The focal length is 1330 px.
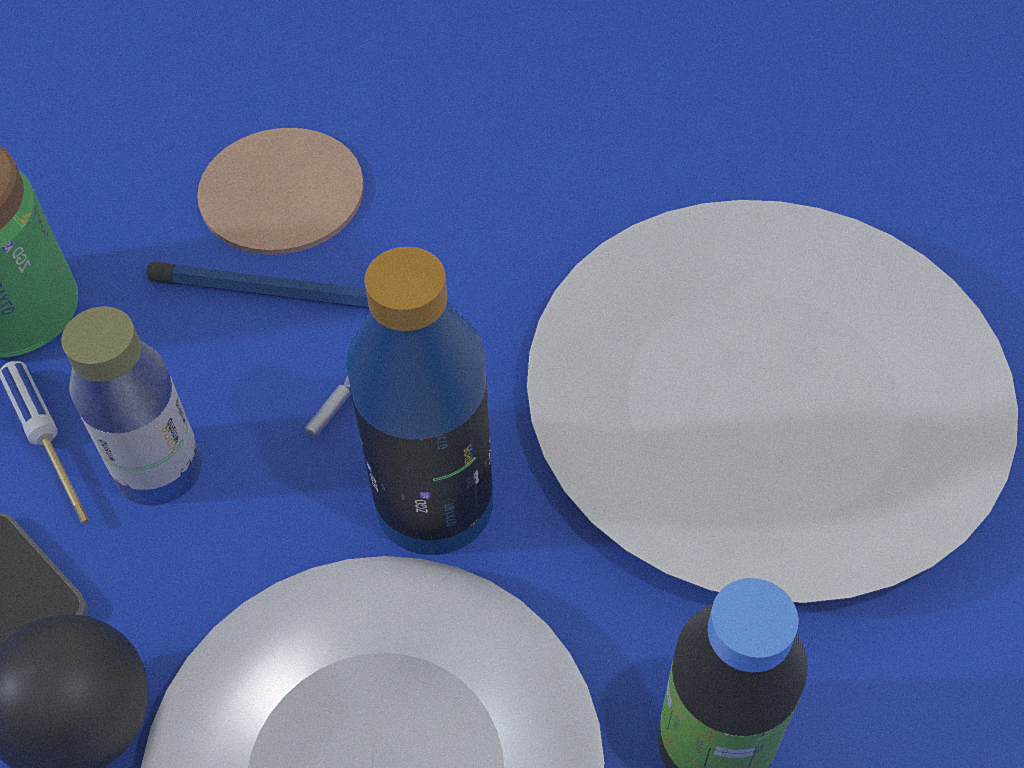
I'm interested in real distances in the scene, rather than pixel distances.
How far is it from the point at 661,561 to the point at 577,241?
208 millimetres

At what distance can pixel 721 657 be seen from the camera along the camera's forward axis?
466mm

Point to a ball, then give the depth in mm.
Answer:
(69, 694), 515 mm

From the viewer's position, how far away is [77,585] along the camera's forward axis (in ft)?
2.00

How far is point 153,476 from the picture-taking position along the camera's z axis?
24.18 inches

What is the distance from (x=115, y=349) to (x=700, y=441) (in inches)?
10.85

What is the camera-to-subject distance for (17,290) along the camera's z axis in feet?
2.12

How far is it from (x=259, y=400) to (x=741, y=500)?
9.57 inches

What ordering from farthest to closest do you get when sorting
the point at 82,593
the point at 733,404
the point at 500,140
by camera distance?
the point at 500,140 > the point at 733,404 > the point at 82,593

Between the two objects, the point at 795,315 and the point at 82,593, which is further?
the point at 795,315

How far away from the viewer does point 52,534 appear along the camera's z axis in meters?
0.63

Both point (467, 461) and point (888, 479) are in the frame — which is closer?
point (467, 461)

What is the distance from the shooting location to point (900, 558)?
59.1cm

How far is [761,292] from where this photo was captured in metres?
0.70

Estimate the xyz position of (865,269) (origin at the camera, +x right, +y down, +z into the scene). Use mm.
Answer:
(184, -60, 691)

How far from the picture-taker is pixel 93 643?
0.53 metres

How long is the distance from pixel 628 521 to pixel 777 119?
11.52 inches

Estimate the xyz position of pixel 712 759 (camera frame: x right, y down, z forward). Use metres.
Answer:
(0.078, 0.145, 0.515)
